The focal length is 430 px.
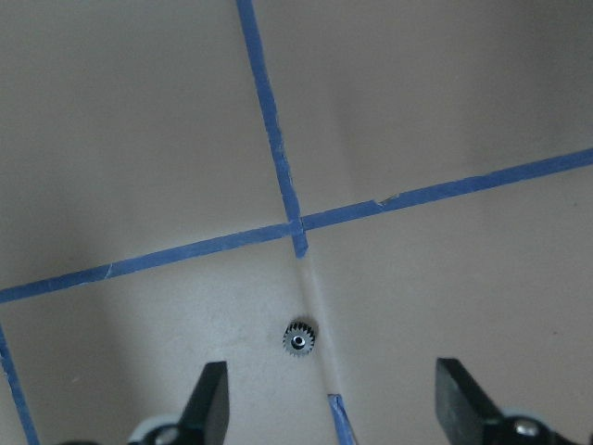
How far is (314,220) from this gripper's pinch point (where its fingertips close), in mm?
142

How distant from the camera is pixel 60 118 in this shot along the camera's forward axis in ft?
0.966

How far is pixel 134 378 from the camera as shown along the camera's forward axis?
0.315m

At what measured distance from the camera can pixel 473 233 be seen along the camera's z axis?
0.281 metres

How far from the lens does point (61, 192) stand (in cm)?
30.1

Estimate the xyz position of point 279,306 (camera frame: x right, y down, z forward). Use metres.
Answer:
(-0.016, 0.061, 0.299)

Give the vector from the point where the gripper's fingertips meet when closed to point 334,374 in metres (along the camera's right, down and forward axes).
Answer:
(0.012, 0.049, 0.142)

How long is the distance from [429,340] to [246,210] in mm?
153

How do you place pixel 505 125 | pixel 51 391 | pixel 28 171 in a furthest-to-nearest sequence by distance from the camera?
pixel 51 391 → pixel 28 171 → pixel 505 125

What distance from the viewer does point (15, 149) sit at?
11.82 inches

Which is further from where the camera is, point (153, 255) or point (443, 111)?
point (153, 255)

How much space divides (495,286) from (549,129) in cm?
10.6

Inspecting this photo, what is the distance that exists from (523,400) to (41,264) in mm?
354

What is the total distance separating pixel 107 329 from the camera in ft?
1.024

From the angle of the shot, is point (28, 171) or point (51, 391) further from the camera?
point (51, 391)

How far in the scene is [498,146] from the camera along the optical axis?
272 millimetres

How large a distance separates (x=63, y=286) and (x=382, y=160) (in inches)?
9.61

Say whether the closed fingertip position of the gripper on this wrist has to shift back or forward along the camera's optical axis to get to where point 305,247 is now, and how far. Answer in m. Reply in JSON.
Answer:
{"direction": "forward", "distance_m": 0.132}

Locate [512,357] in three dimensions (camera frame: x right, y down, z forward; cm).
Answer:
(14.3, 9.3, 28.9)

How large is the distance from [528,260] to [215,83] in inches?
9.28

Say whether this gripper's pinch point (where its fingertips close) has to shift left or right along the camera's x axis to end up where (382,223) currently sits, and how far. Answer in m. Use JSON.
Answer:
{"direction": "right", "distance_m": 0.043}

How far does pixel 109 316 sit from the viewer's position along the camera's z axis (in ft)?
1.019

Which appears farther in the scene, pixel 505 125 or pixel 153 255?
pixel 153 255

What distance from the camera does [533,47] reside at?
0.861 feet

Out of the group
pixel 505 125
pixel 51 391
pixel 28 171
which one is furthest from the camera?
pixel 51 391

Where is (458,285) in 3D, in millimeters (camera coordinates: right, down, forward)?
(104, 44, 286)

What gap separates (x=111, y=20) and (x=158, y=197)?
0.121m
